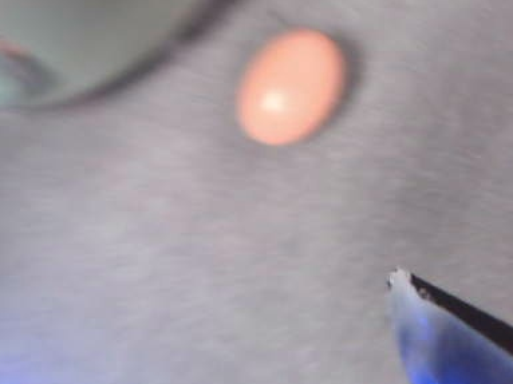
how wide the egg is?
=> 2.4 inches
